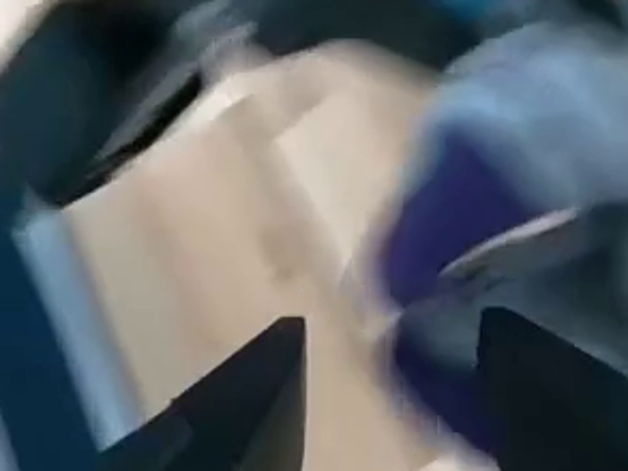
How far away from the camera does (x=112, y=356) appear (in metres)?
0.369

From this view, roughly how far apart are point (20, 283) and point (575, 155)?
31.9cm

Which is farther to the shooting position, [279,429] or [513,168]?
[513,168]

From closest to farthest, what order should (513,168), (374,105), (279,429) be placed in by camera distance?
(279,429) → (513,168) → (374,105)

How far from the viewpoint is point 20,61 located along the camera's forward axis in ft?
0.444

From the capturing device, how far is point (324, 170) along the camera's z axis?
33.0cm

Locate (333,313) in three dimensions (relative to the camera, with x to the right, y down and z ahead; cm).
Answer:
(0.9, 3.5, 31.5)

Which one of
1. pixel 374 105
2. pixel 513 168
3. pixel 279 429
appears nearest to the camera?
pixel 279 429

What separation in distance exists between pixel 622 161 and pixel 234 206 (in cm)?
24.7

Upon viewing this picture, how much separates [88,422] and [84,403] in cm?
1.2

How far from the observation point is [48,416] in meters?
0.323

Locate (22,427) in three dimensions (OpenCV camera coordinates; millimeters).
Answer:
(-126, 83, 304)

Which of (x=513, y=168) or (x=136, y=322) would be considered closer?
(x=513, y=168)

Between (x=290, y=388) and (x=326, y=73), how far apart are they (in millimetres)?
274

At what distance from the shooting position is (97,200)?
15.42 inches

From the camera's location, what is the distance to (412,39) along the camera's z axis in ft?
0.433

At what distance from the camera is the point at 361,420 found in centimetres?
30.1

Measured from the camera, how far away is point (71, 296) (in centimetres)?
38.7

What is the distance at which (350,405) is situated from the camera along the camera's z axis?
11.96 inches

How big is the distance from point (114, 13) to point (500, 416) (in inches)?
4.22

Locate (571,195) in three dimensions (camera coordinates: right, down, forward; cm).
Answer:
(4.5, -0.7, 11.8)

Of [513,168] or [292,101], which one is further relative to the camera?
[292,101]

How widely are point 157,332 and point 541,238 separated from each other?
0.272 meters
